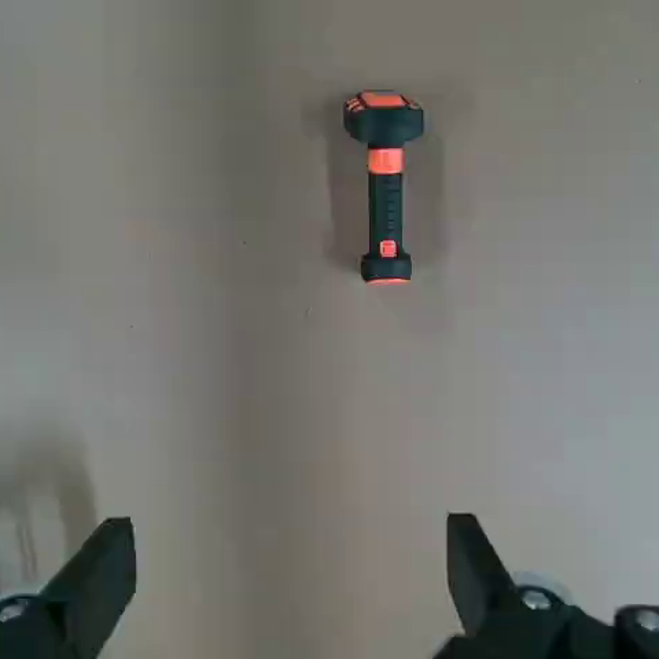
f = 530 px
What left/right and up/down correction puts the scanner dead ahead of the jaws?
63 mm to the right; 150 mm up.
Please report the distance between the lens and the scanner.
489 mm.
